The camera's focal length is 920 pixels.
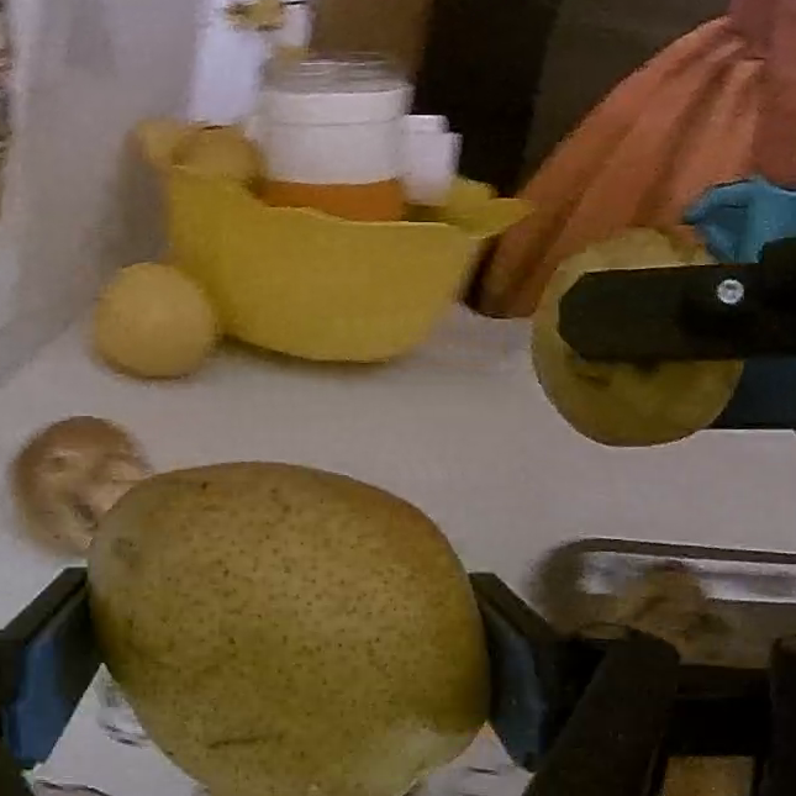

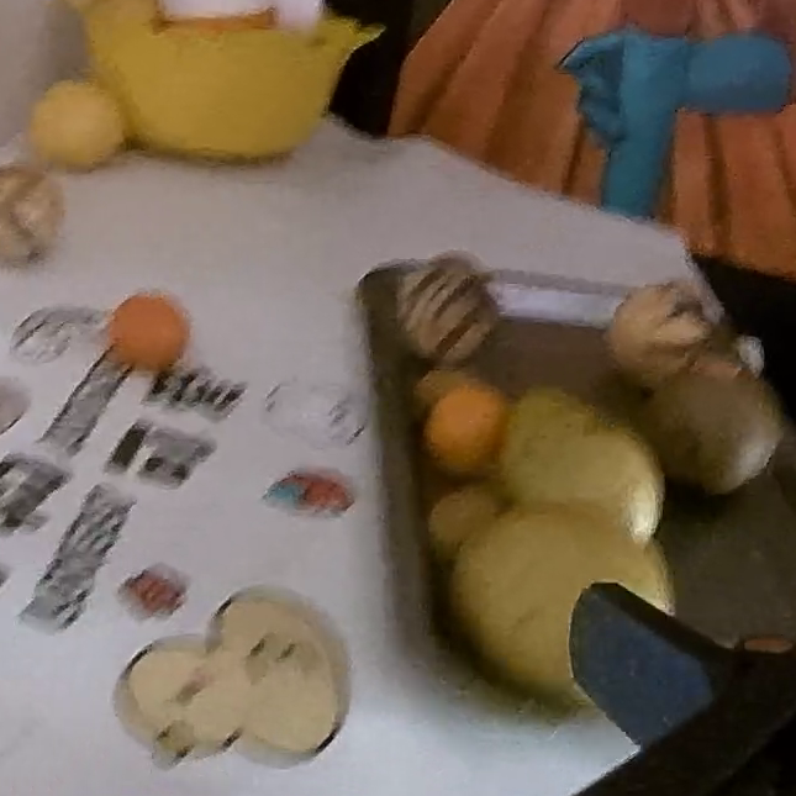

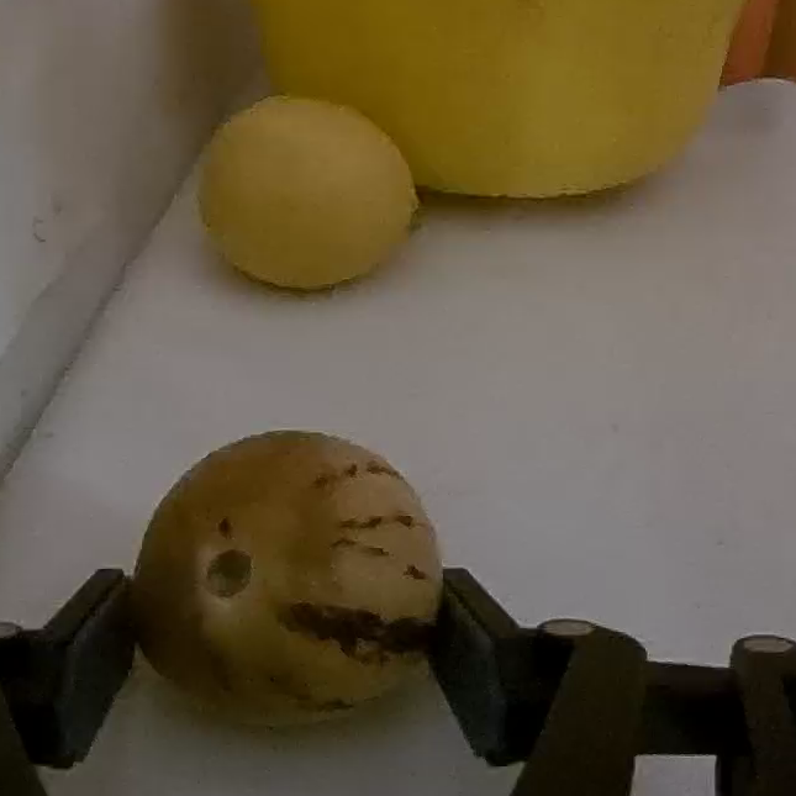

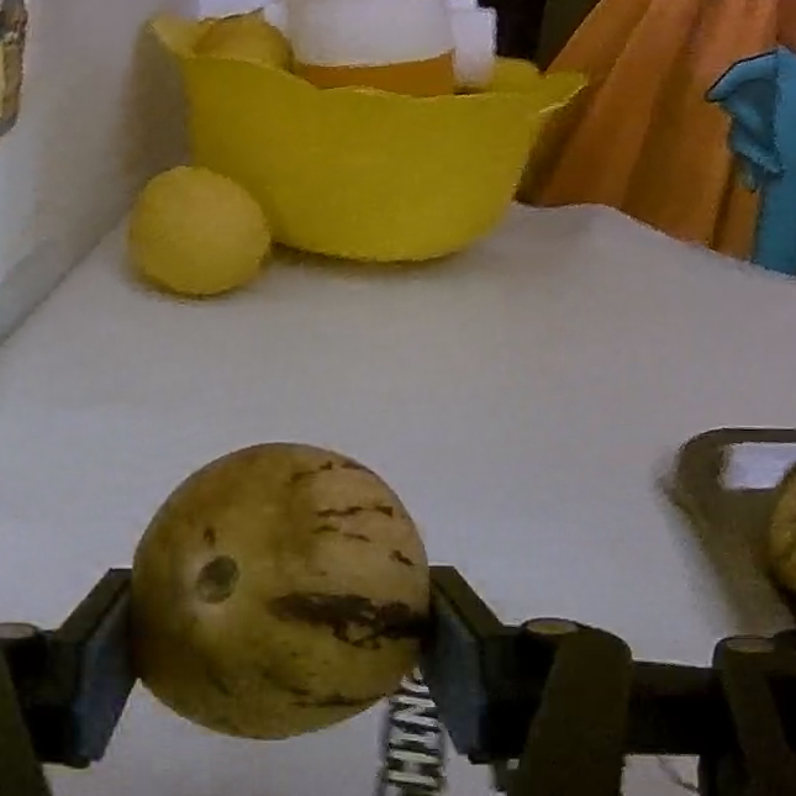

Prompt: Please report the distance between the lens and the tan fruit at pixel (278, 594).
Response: Around 12.9cm.

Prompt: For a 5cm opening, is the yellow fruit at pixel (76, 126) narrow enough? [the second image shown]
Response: No

